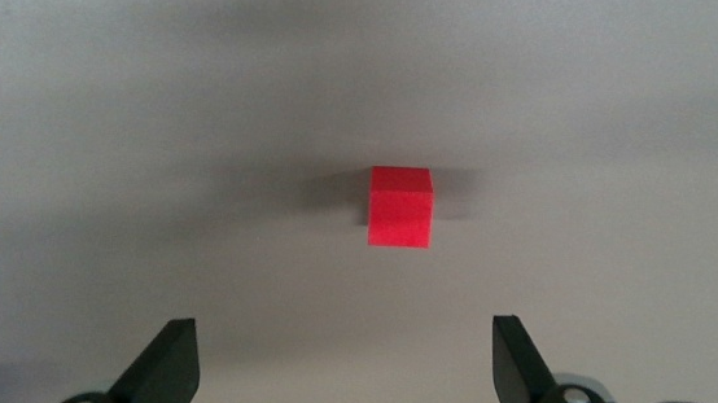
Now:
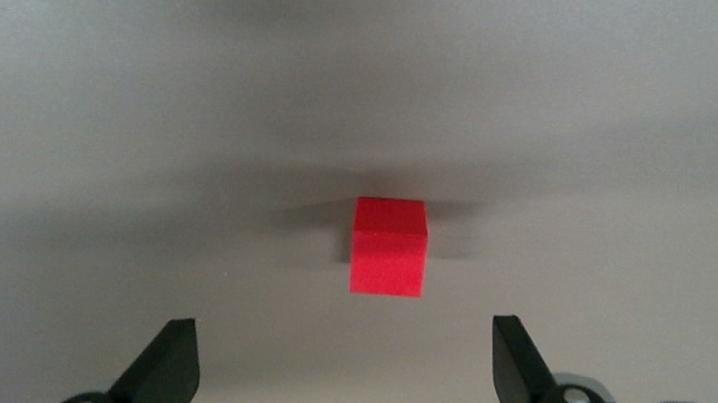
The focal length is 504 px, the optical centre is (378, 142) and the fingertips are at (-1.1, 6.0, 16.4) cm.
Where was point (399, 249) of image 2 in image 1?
[409, 207]
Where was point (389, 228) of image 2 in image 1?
[399, 189]
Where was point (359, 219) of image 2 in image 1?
[372, 183]
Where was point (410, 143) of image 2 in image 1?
[415, 124]
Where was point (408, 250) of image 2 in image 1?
[417, 207]
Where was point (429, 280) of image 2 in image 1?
[436, 236]
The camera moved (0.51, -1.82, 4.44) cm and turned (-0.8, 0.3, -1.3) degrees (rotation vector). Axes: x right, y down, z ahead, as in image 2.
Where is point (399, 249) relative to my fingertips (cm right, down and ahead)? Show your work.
Match in image 1: (409, 207)
Lens distortion: small
With the camera's turn undone = (409, 207) rotated by (0.8, -0.3, 1.3) degrees = (405, 200)
Parallax in y = 200 - 249 = -49 px
Pixels from centre = 200 - 142 = 58 px
Depth = (focal length * move down - pixels from centre * move ahead) / parallax = (504 * (-1.82) - 58 * 4.44) / (-49) = (-917.28 - 257.52) / (-49) = -1174.8 / (-49) = 24.0 cm
Right of the camera = (x - centre x) * depth / focal length = (399 - 378) * 24.0 / 504 = 1.0 cm
Down from the camera = (y - centre y) * depth / focal length = (249 - 142) * 24.0 / 504 = 5.1 cm
Offset = (right, down, depth) - fingertips = (1.0, 5.1, 24.0) - (-1.1, 6.0, 16.4) = (2.1, -0.9, 7.6) cm
Between the fingers? no
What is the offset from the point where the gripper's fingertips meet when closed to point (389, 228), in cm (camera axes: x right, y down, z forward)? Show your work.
Match in image 1: (399, 189)
Lens distortion: small
With the camera's turn undone = (399, 189) rotated by (0.8, -0.3, 1.3) degrees = (395, 182)
Parallax in y = 182 - 228 = -46 px
Pixels from centre = 182 - 142 = 40 px
Depth = (focal length * move down - pixels from centre * move ahead) / parallax = (504 * (-1.82) - 40 * 4.44) / (-46) = (-917.28 - 177.6) / (-46) = -1094.88 / (-46) = 23.8 cm
Right of the camera = (x - centre x) * depth / focal length = (389 - 378) * 23.8 / 504 = 0.5 cm
Down from the camera = (y - centre y) * depth / focal length = (228 - 142) * 23.8 / 504 = 4.1 cm
Offset = (right, down, depth) - fingertips = (0.5, 4.1, 23.8) - (-1.1, 6.0, 16.4) = (1.6, -1.9, 7.4) cm
Between the fingers? no
